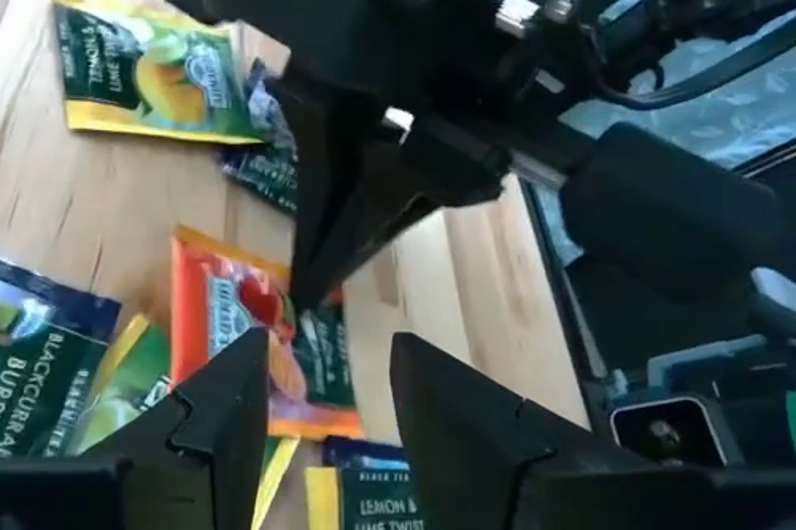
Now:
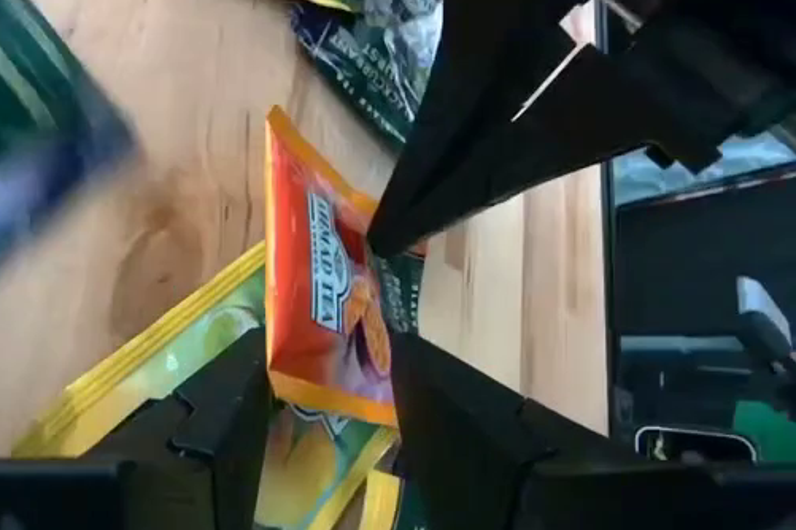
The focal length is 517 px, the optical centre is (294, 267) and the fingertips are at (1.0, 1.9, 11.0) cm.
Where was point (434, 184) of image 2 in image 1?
[320, 244]
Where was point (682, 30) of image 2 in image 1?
[431, 117]
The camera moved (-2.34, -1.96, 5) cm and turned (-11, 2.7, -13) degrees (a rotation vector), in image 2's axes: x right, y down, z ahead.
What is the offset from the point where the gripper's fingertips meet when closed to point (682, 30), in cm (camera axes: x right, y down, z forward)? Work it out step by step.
Match in image 1: (431, 117)
Lens distortion: small
Without the rotation = (431, 117) rotated by (11, -2.7, 13) degrees = (458, 41)
Parallax in x = 458 − 682 = -224 px
Pixels from centre = 458 − 294 = 164 px
Depth = (focal length × move right − pixels from centre × move ahead) ÷ parallax = (517 × (-2.34) − 164 × 5) ÷ (-224) = (-1209.78 − 820) ÷ (-224) = -2029.78 ÷ (-224) = 9.1 cm
Right of the camera = (x − centre x) × depth ÷ focal length = (682 − 294) × 9.1 ÷ 517 = 6.8 cm
Down from the camera = (y − centre y) × depth ÷ focal length = (30 − 267) × 9.1 ÷ 517 = -4.2 cm
Offset = (right, down, depth) − fingertips = (6.8, -4.2, 9.1) − (1.0, 1.9, 11.0) = (5.8, -6.1, -1.9) cm
Between the fingers? no
